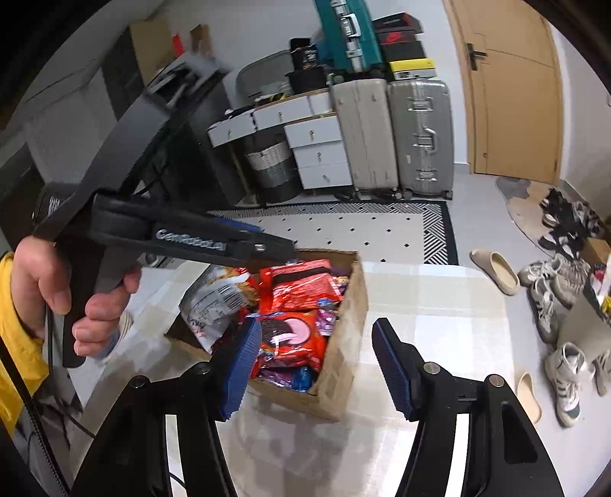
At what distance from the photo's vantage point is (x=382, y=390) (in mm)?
235

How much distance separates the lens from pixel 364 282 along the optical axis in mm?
277

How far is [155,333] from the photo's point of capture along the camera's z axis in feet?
1.275

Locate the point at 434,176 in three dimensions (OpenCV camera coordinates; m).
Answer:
(0.751, -0.565, 1.287)

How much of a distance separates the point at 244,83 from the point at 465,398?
2299mm

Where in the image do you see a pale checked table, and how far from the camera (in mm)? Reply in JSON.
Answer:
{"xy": [431, 306], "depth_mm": 300}

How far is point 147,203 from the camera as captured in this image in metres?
0.084

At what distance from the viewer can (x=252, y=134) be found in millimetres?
1576

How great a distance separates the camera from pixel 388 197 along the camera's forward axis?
1554mm

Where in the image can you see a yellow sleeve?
(15, 343)

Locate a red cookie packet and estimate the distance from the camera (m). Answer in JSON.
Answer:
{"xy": [289, 335], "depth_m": 0.183}

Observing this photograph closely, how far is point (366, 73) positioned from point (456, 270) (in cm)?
135.3

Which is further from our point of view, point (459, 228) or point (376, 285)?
point (459, 228)

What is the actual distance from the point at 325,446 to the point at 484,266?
3.525 ft

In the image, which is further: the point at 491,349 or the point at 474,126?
the point at 474,126

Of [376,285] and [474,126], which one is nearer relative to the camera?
[376,285]

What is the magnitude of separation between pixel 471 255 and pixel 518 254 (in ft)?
1.060

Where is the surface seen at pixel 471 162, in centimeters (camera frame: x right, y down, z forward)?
(131.8, -87.0, 153.4)

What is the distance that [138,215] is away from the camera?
0.264ft

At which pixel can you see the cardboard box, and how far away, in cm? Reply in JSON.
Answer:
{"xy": [343, 359], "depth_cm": 20.7}

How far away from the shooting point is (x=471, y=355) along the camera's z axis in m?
0.230

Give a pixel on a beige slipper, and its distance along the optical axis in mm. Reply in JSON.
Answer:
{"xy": [497, 271], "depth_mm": 848}
